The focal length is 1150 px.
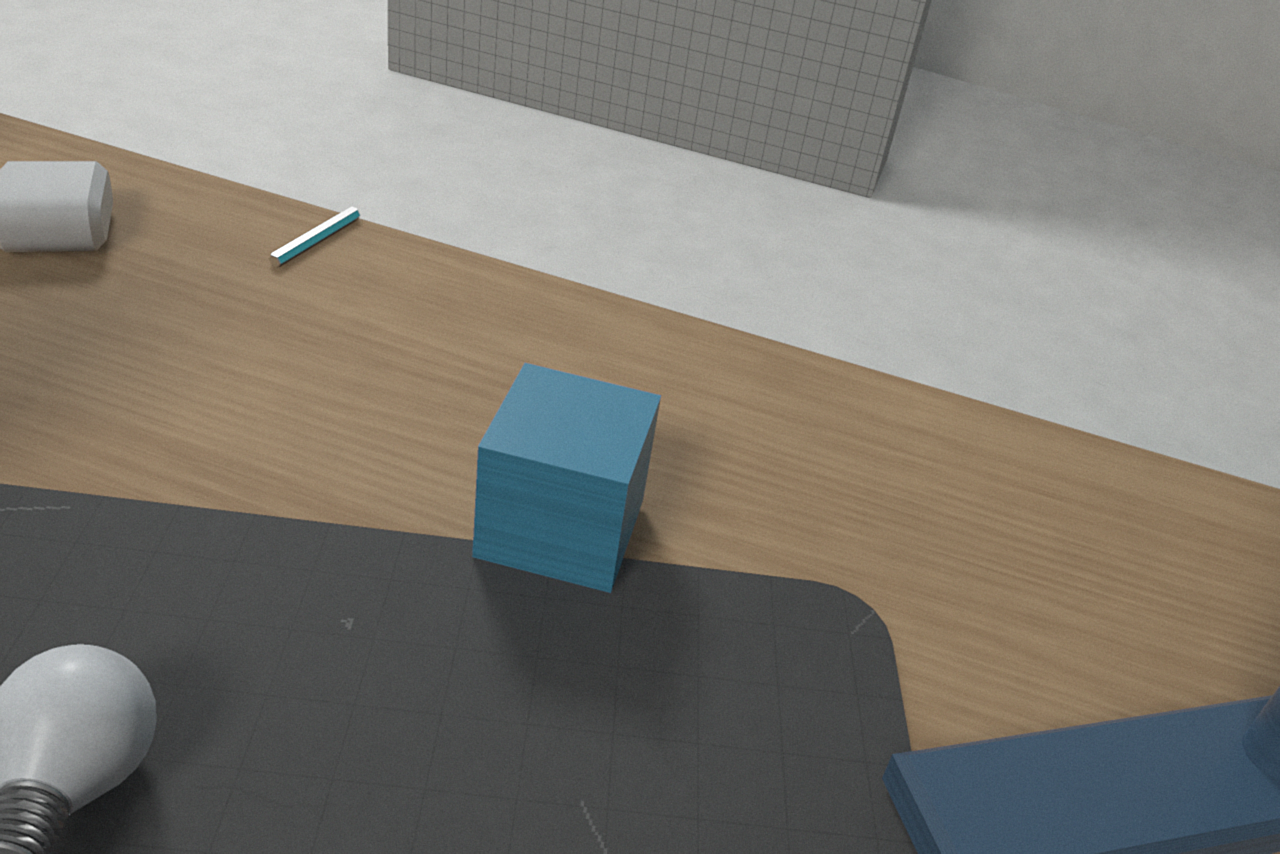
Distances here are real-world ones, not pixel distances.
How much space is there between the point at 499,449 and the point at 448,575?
3.5 cm

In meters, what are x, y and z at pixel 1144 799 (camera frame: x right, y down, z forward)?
(0.098, 0.072, 0.223)

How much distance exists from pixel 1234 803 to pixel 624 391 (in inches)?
5.96

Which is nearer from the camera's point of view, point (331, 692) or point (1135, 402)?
point (331, 692)

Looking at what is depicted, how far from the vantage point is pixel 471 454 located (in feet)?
0.980

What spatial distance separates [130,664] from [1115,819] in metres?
0.185

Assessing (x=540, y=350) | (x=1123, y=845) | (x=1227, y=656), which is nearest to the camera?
(x=1123, y=845)

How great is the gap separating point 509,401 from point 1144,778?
0.501 feet

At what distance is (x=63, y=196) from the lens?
339 mm

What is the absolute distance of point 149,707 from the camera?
0.205m

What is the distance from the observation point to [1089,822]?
0.713 ft

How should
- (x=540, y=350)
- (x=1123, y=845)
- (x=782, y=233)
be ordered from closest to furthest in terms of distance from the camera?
(x=1123, y=845)
(x=540, y=350)
(x=782, y=233)

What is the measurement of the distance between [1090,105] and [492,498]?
235.4cm

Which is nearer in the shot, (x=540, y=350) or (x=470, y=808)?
(x=470, y=808)

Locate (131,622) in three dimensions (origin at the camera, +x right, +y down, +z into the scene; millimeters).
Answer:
(-106, 41, 240)

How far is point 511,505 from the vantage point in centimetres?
25.5

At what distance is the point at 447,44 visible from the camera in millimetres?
1995

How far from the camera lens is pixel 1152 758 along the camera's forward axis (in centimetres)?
23.1

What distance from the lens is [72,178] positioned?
0.348m

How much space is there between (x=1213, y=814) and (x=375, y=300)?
10.03 inches

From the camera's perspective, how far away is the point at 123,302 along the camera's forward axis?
33.1cm

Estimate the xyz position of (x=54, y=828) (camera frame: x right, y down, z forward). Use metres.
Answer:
(-0.095, 0.065, 0.188)
